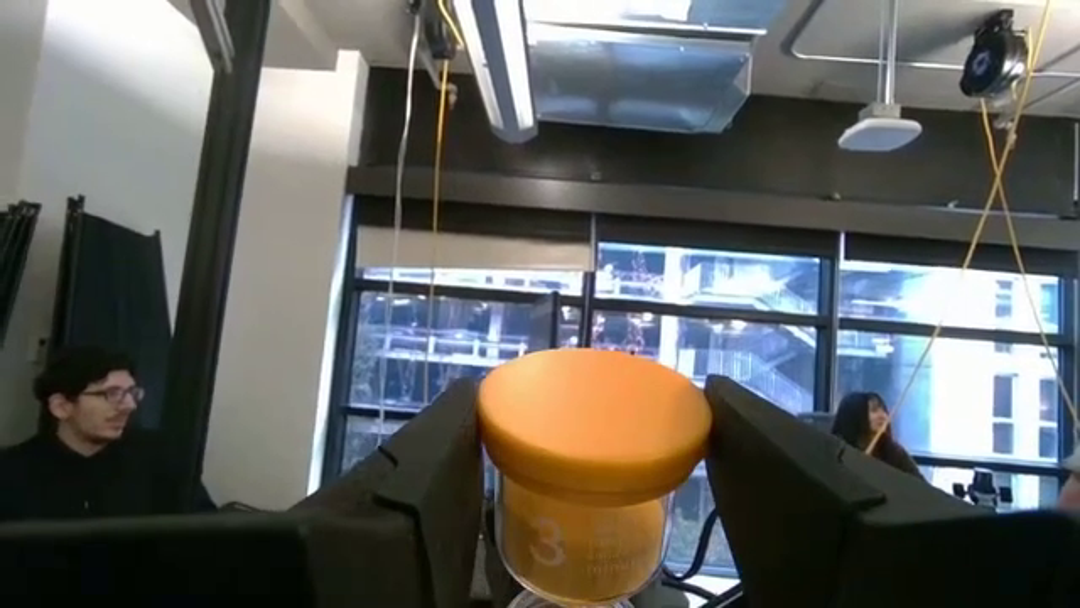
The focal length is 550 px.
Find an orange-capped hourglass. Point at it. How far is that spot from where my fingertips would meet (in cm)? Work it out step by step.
Where the fingertips would meet: at (602, 396), depth ≈ 10.9 cm
Orange-capped hourglass: at (594, 416), depth ≈ 9.9 cm
Ahead = object depth − fingertip depth = 9.9 − 10.9 = -1.0 cm
Right of the fingertips ≈ -0.2 cm
Down from the fingertips ≈ 0.2 cm
Total distance = √(ahead² + right² + down²) = √((-1.0)² + (-0.2)² + 0.2²) = 1.0 cm
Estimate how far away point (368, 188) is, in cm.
370.8
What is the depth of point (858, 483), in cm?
6.4
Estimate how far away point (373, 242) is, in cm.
379.5
